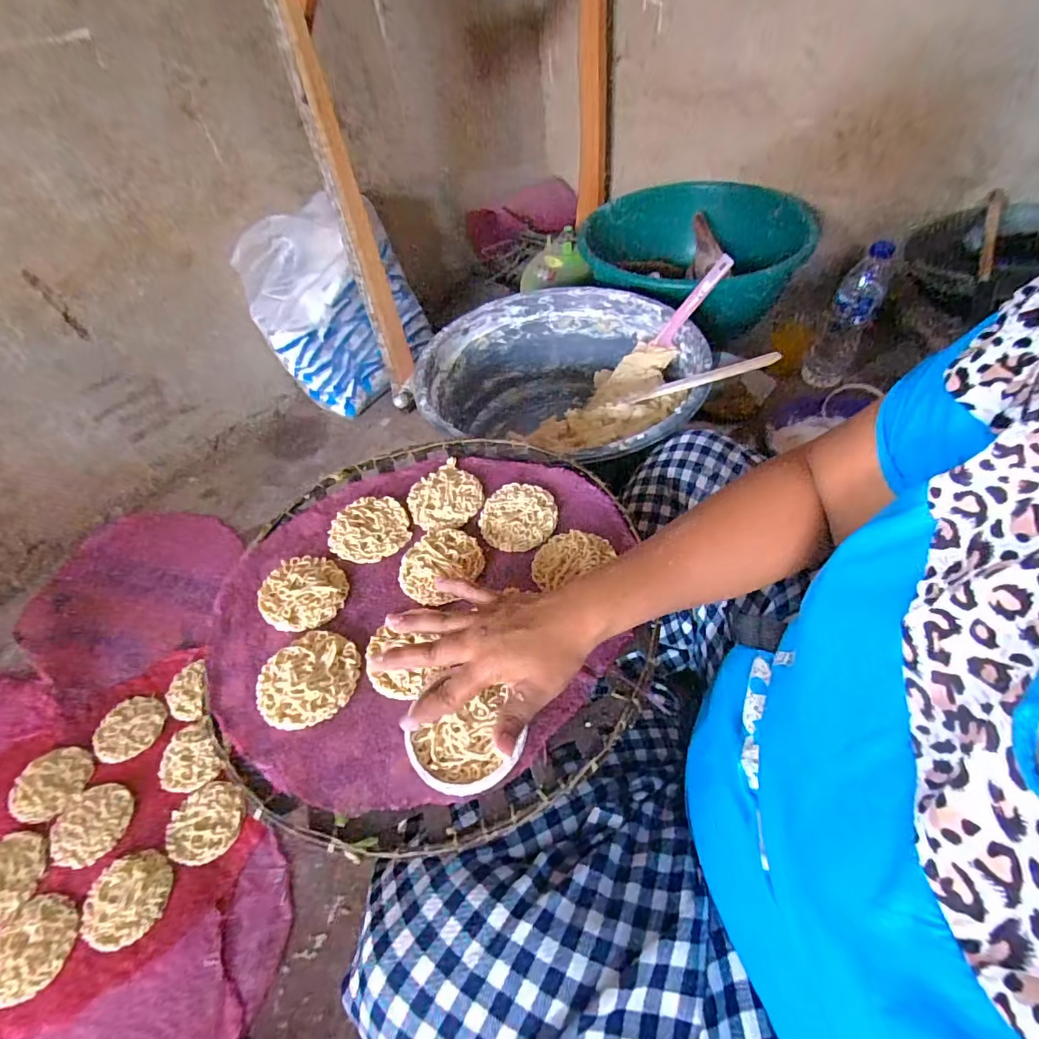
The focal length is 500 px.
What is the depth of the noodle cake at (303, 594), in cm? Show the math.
Opposite edges: (256, 594), (348, 594)
Physical size ≈ 8.2 cm
Size in the image = 348 − 256 = 92 px
Depth = focal length × physical size ÷ size in the image = 500 × 8.2 ÷ 92 = 44.6 cm
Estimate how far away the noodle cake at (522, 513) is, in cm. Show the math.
Opposite edges: (478, 519), (558, 518)
Physical size ≈ 7.9 cm
Size in the image = √((558 − 478)² + (519 − 518)²) = 80 px
Depth = focal length × physical size ÷ size in the image = 500 × 7.9 ÷ 80 = 49.4 cm
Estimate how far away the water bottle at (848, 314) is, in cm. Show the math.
Opposite edges: (887, 240), (815, 388)
Physical size ≈ 26.8 cm
Size in the image = √((887 − 815)² + (388 − 240)²) = 165 px
Depth = focal length × physical size ÷ size in the image = 500 × 26.8 ÷ 165 = 81.2 cm
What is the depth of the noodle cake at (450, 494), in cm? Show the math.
Opposite edges: (414, 524), (473, 475)
Physical size ≈ 7.9 cm
Size in the image = √((473 − 414)² + (524 − 475)²) = 77 px
Depth = focal length × physical size ÷ size in the image = 500 × 7.9 ÷ 77 = 51.3 cm
